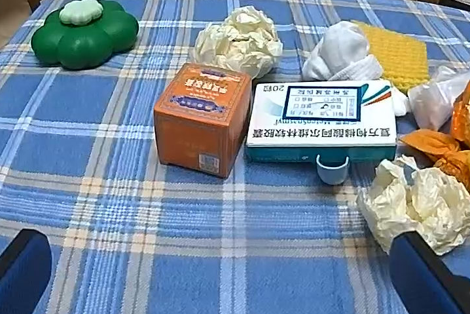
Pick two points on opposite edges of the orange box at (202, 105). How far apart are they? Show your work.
Real size ≈ 6.2 cm
Edge pixels: (189, 168), (210, 67)
Size in the image = √((210 − 189)² + (168 − 67)²) = 103 px
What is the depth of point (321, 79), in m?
0.288
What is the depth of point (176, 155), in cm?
23.8
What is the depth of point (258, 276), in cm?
19.1
